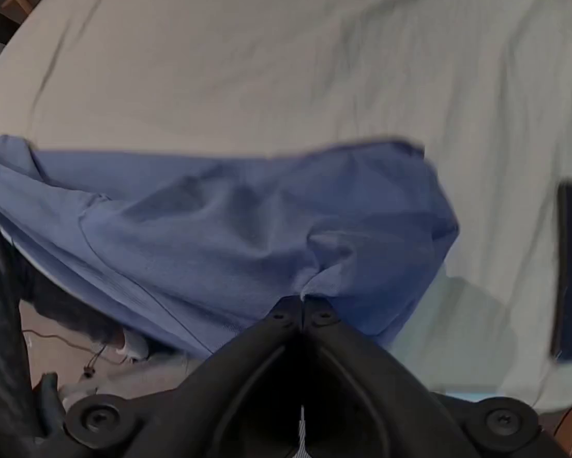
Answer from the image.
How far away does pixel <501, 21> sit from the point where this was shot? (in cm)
23.6
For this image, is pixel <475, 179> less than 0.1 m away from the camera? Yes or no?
No
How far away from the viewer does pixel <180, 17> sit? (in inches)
13.9
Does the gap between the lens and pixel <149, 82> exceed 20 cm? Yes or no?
Yes
